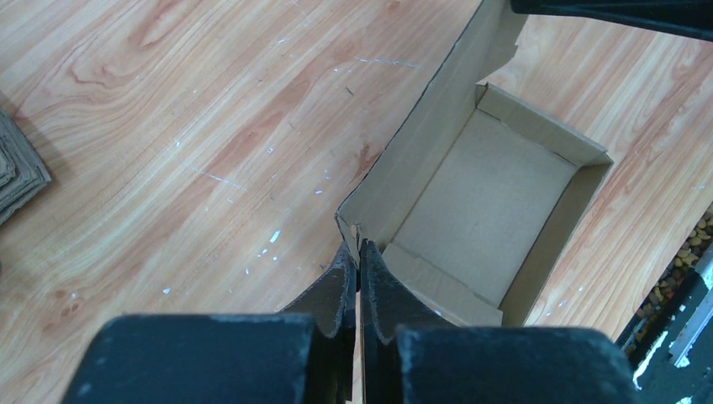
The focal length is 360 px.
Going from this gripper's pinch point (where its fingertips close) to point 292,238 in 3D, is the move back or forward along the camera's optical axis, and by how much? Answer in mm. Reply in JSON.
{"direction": "forward", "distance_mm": 75}

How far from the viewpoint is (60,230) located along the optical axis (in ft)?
0.69

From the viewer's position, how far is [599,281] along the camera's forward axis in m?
0.24

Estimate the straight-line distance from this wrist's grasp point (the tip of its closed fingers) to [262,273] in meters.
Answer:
0.10

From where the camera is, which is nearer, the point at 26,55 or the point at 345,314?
the point at 345,314

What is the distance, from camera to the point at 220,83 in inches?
9.11

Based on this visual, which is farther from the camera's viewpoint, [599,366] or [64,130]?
[64,130]

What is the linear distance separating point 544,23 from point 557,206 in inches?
5.26

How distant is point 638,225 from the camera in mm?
249

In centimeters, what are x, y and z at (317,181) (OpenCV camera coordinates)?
(-2.9, -1.5, 23.0)

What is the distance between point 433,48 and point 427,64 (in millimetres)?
13

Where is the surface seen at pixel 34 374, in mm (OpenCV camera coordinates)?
(-183, 94, 200)

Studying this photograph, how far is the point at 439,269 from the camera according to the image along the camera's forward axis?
0.23 metres

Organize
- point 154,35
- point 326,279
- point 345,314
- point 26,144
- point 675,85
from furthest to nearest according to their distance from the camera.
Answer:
point 675,85 → point 154,35 → point 26,144 → point 326,279 → point 345,314

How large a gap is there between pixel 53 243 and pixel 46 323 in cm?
4.5

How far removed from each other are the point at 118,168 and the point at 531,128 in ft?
0.86

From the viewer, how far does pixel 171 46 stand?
231 mm

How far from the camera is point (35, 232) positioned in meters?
0.21

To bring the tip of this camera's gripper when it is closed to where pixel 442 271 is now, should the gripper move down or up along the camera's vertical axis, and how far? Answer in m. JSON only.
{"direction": "down", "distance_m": 0.024}

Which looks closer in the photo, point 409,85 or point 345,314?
point 345,314

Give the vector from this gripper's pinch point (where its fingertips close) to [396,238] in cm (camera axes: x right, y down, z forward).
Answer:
(2.2, 0.3, 7.8)

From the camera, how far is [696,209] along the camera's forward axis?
254 millimetres

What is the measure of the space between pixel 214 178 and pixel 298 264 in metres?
0.07

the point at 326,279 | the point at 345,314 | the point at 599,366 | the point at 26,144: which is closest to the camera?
the point at 599,366

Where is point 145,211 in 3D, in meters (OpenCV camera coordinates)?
(-0.131, 0.004, 0.217)

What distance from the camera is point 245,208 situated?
22.3 cm

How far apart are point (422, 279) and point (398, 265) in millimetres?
17
